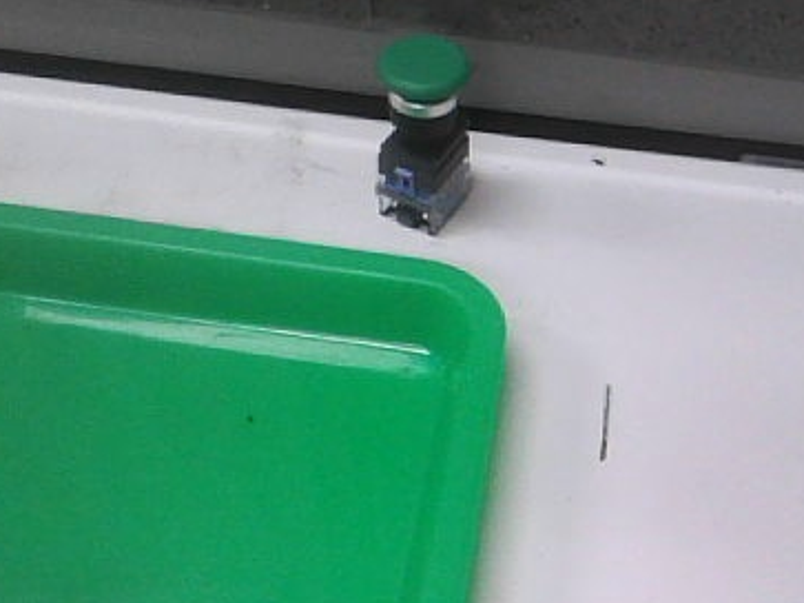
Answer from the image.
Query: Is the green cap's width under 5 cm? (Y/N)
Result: Y
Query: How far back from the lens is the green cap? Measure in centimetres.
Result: About 44.0 cm
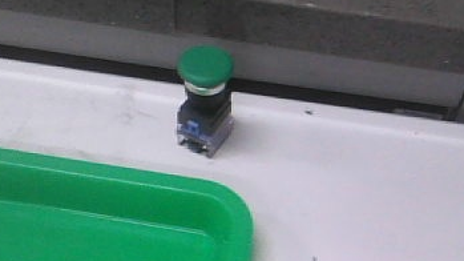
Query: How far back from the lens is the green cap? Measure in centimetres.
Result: About 44.1 cm
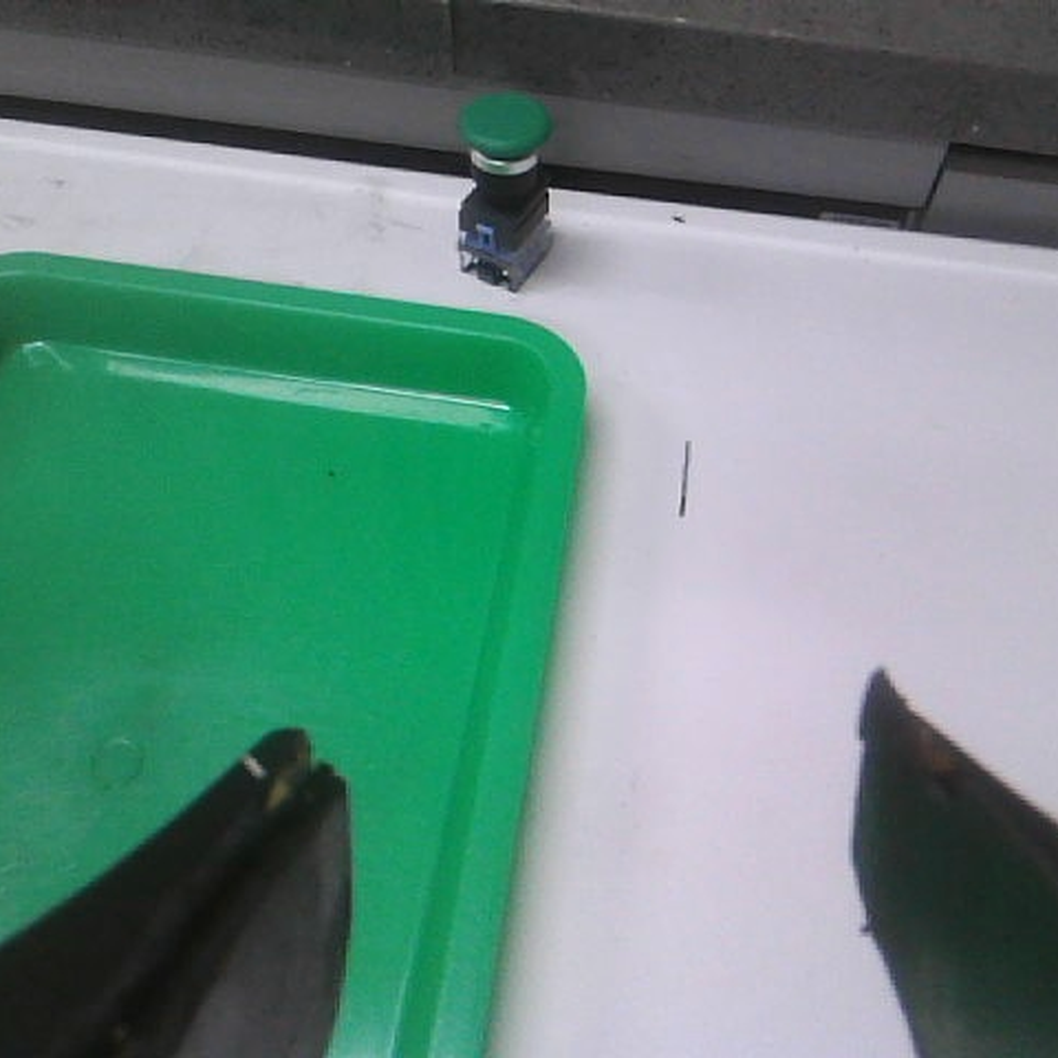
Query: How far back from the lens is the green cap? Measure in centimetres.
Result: About 43.9 cm
